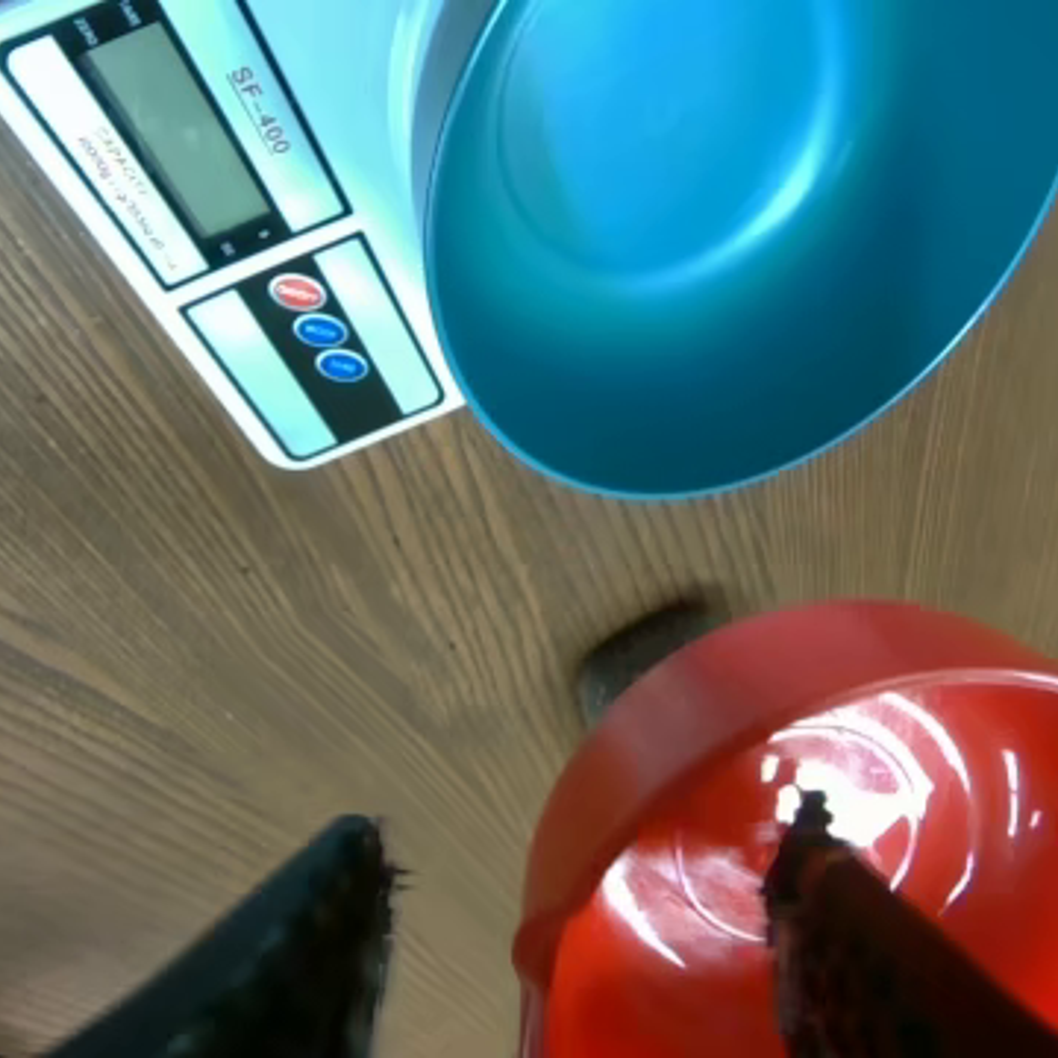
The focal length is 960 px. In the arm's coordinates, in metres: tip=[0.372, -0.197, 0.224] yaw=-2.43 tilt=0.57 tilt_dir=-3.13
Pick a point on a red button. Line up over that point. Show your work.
Red button: at (301, 292)
Where the gripper would land: (204, 92)
Gap right in the image ≈ 0.011 m
Gap up in the image ≈ -0.058 m
Image right, in the arm's axes = (cos(yaw), sin(yaw)) = (cos(-2.43), sin(-2.43)) = (-0.757, -0.653)
Image up, in the arm's axes = (-sin(yaw), cos(yaw)) = (0.653, -0.757)
Move = gap right × image right + gap up × image up = 0.011 × (-0.757, -0.653) + (-0.058) × (0.653, -0.757) = (-0.046, 0.037) m
New position = tip + move = (0.372, -0.197) + (-0.046, 0.037) = (0.326, -0.160) m
Distance to move = √((-0.046)² + 0.037²) = 0.059 m
Lined up to begin with (within 0.02 m)? 0.059 ≥ 0.02, so no
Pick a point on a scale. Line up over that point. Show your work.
Scale: at (221, 119)
Where the gripper would land: (204, 92)
Gap right in the image ≈ 0.002 m
Gap up in the image ≈ -0.007 m
Image right, in the arm's axes = (cos(yaw), sin(yaw)) = (cos(-2.43), sin(-2.43)) = (-0.757, -0.653)
Image up, in the arm's axes = (-sin(yaw), cos(yaw)) = (0.653, -0.757)
Move = gap right × image right + gap up × image up = 0.002 × (-0.757, -0.653) + (-0.007) × (0.653, -0.757) = (-0.006, 0.004) m
New position = tip + move = (0.372, -0.197) + (-0.006, 0.004) = (0.366, -0.193) m
Distance to move = √((-0.006)² + 0.004²) = 0.007 m
Lined up to begin with (within 0.02 m)? 0.007 < 0.02, so yes
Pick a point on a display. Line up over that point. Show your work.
Display: at (136, 69)
Where the gripper would land: (204, 92)
Gap right in the image ≈ -0.014 m
Gap up in the image ≈ 0.007 m
Image right, in the arm's axes = (cos(yaw), sin(yaw)) = (cos(-2.43), sin(-2.43)) = (-0.757, -0.653)
Image up, in the arm's axes = (-sin(yaw), cos(yaw)) = (0.653, -0.757)
Move = gap right × image right + gap up × image up = -0.014 × (-0.757, -0.653) + 0.007 × (0.653, -0.757) = (0.015, 0.004) m
New position = tip + move = (0.372, -0.197) + (0.015, 0.004) = (0.387, -0.193) m
Distance to move = √(0.015² + 0.004²) = 0.016 m
Lined up to begin with (within 0.02 m)? 0.016 < 0.02, so yes
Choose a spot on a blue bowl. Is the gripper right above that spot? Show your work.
Blue bowl: at (750, 174)
Where the gripper would land: (204, 92)
Gap right in the image ≈ 0.142 m
Gap up in the image ≈ -0.039 m
Image right, in the arm's axes = (cos(yaw), sin(yaw)) = (cos(-2.43), sin(-2.43)) = (-0.757, -0.653)
Image up, in the arm's axes = (-sin(yaw), cos(yaw)) = (0.653, -0.757)
Move = gap right × image right + gap up × image up = 0.142 × (-0.757, -0.653) + (-0.039) × (0.653, -0.757) = (-0.133, -0.063) m
New position = tip + move = (0.372, -0.197) + (-0.133, -0.063) = (0.239, -0.260) m
Distance to move = √((-0.133)² + (-0.063)²) = 0.147 m
Lined up (within 0.02 m)? 0.147 ≥ 0.02, so no
